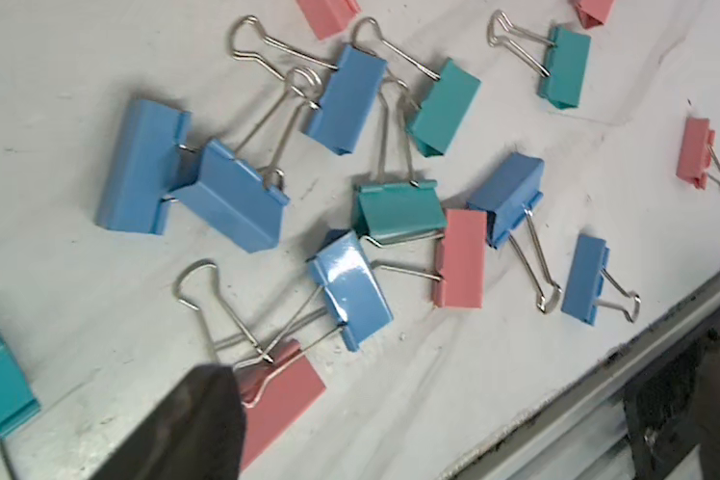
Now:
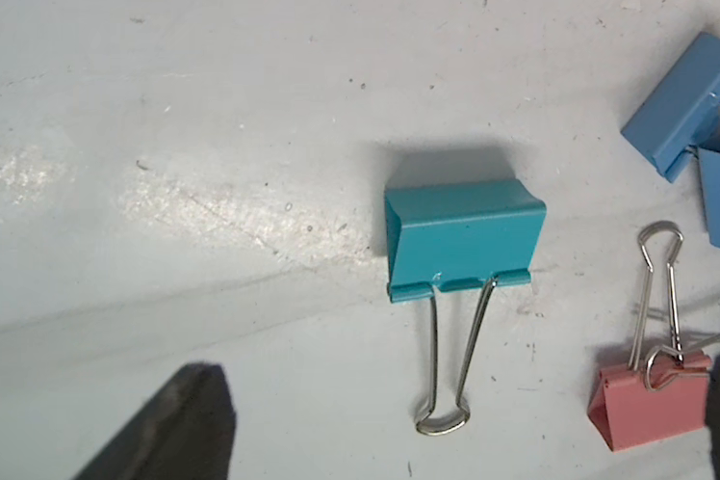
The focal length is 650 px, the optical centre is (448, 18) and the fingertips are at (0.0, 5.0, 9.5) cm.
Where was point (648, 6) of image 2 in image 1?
[55, 110]
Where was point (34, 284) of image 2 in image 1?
out of view
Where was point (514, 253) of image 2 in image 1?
[4, 397]
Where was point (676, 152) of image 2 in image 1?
[151, 209]
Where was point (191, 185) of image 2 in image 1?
out of view
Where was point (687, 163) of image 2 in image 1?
[174, 208]
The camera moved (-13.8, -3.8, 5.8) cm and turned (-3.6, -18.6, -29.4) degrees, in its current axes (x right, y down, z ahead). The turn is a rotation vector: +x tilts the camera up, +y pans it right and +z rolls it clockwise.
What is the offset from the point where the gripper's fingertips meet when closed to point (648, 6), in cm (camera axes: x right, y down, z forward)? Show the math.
In image 1: (55, 110)
Lens distortion: small
Without the rotation = (55, 110) rotated by (3.6, 18.6, 29.4) degrees = (310, -69)
Disparity in x = 310 - 648 = -338 px
Pixels from centre = 310 - 448 = -138 px
Depth = (focal length · move right - pixels from centre · move ahead) / disparity = (650 · (-13.8) - (-138) · 5.8) / (-338) = (-8970 - (-800.4)) / (-338) = -8169.6 / (-338) = 24.2 cm
Right of the camera = (x - centre x) · depth / focal length = (648 - 448) · 24.2 / 650 = 7.4 cm
Down from the camera = (y - centre y) · depth / focal length = (6 - 18) · 24.2 / 650 = -0.4 cm
Offset = (right, down, depth) - fingertips = (7.4, -0.4, 24.2) - (0.0, 5.0, 9.5) = (7.4, -5.4, 14.7) cm
Between the fingers? no
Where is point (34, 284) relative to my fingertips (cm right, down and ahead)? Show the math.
In image 1: out of view, so can't triangulate
Depth by eye ≈ 19.1 cm
Right of the camera ≈ -12.3 cm
Down from the camera ≈ 7.3 cm
Offset = (right, down, depth) - fingertips = (-12.3, 7.3, 19.1) - (0.0, 5.0, 9.5) = (-12.3, 2.3, 9.6) cm
Between the fingers? no
